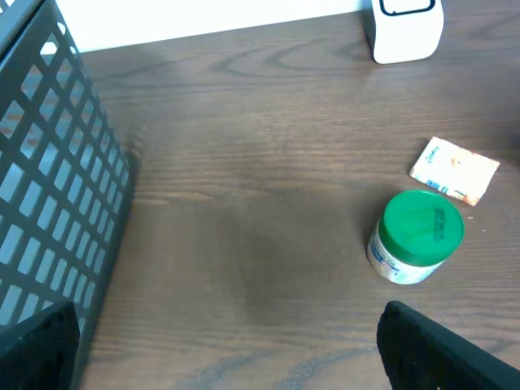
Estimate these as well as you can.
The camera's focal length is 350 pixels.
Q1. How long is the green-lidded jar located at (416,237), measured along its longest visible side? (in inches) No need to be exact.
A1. 4 in end to end.

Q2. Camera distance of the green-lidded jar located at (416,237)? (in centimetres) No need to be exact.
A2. It's roughly 30 cm from the lens.

